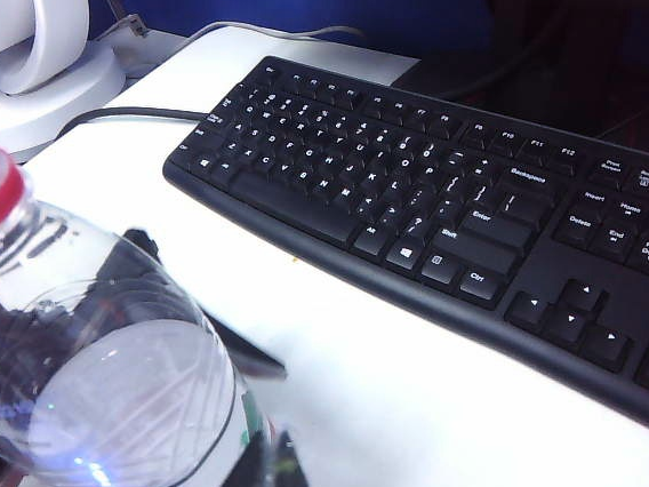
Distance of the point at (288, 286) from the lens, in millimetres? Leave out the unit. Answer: 343
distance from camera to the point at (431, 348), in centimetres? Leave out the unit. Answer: 29.6
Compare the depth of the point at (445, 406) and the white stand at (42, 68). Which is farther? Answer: white stand at (42, 68)
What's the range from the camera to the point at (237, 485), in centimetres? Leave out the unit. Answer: 8.2
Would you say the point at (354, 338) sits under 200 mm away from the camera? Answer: No.
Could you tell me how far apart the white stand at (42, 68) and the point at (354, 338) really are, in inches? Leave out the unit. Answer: 19.0
